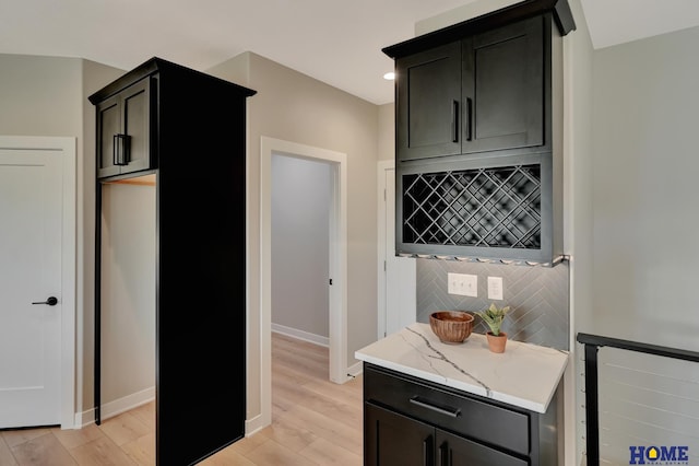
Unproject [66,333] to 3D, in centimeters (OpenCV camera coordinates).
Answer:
(-208, 73, 281)

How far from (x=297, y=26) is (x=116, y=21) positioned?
110cm

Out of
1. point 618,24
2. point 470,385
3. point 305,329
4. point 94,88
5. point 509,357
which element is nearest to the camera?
point 470,385

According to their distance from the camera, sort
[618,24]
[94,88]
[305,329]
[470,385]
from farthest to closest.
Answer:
[305,329]
[94,88]
[618,24]
[470,385]

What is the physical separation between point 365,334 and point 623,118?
278 centimetres

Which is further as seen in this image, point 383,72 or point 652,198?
point 383,72

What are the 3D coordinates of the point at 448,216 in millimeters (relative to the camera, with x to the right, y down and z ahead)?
(542, -93, 2104)

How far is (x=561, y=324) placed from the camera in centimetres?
188

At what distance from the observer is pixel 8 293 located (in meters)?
2.75

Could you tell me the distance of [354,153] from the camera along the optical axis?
12.1 feet

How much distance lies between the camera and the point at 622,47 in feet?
8.71

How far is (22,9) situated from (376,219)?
300 cm

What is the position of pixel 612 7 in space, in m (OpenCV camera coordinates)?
(1.50, -1.28, 2.19)

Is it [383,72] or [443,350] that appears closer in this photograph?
[443,350]

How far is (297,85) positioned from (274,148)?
1.99 feet

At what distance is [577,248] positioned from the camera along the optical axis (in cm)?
199

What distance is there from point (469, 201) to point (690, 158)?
1.60 metres

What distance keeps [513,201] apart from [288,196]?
3.52 m

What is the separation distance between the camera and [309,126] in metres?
3.20

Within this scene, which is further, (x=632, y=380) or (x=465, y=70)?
(x=632, y=380)

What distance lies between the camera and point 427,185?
2072 mm

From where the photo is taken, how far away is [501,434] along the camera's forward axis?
1.50 m

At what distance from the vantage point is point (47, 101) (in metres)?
2.79
